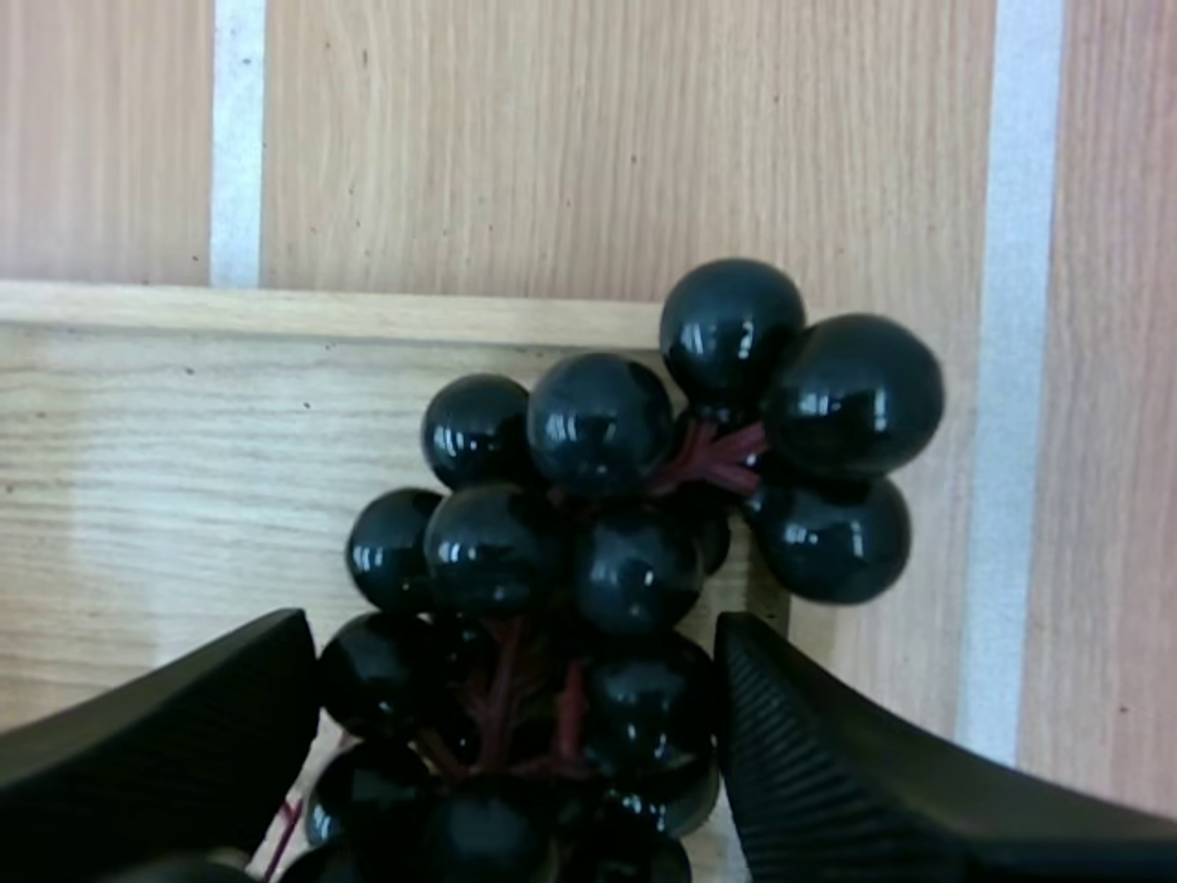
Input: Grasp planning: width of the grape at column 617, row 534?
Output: 1.8 centimeters
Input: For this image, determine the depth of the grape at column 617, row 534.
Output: 9.5 centimeters
